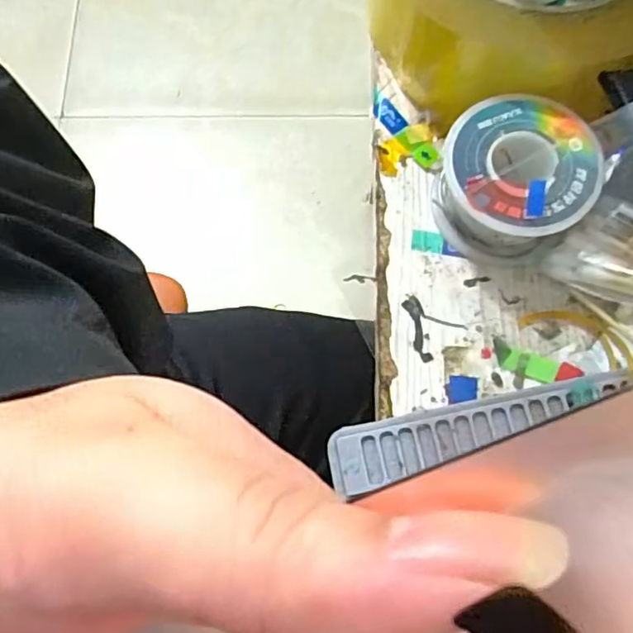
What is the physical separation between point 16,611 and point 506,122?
204 millimetres

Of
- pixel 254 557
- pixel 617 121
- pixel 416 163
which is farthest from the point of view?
pixel 416 163

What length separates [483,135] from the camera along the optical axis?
0.706ft

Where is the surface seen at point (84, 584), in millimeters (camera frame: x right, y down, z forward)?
(-31, 36, 81)

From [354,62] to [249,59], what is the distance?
0.204 metres

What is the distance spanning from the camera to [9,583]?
0.082 metres

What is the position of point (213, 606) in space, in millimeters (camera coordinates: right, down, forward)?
(-13, 37, 77)

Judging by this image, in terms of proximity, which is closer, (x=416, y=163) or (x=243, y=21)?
(x=416, y=163)

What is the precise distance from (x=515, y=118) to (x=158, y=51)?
1110mm

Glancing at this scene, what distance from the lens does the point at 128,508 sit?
3.20 inches

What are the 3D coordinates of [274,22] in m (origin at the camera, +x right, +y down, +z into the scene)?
(-0.081, -0.574, 1.186)

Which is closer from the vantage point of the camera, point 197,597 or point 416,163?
point 197,597

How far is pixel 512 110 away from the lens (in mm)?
217

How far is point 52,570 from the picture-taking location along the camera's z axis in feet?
0.266

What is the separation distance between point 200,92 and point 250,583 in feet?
3.941

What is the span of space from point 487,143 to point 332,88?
40.02 inches

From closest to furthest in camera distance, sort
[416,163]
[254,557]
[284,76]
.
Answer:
1. [254,557]
2. [416,163]
3. [284,76]

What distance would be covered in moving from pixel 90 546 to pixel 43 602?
1.1 cm

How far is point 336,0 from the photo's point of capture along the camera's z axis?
1.230 meters

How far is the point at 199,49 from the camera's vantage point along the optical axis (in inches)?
46.11

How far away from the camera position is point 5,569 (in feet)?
0.268

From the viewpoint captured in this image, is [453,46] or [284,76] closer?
[453,46]

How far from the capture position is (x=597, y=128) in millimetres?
208
